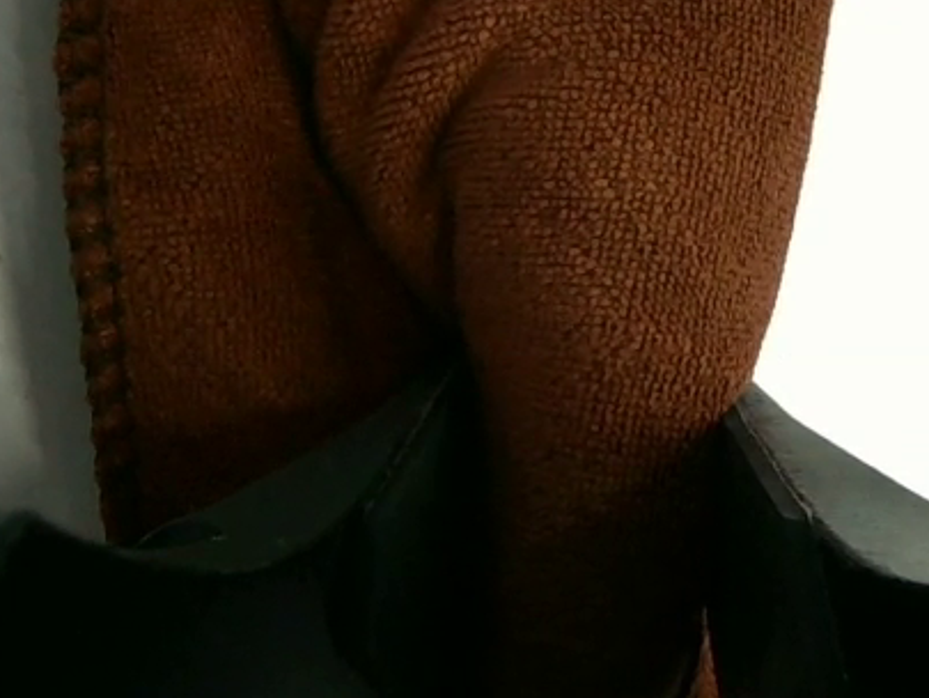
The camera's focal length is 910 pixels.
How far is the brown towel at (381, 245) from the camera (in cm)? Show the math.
Actual size ~ 8.8 cm
Opposite edges: (74, 245), (785, 245)
Size in pixels = 785 - 74 = 711 px
Distance = focal length * actual size / size in pixels = 910 * 8.8 / 711 = 11.3 cm
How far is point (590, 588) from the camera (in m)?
0.12
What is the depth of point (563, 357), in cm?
10.7
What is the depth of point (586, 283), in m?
0.10
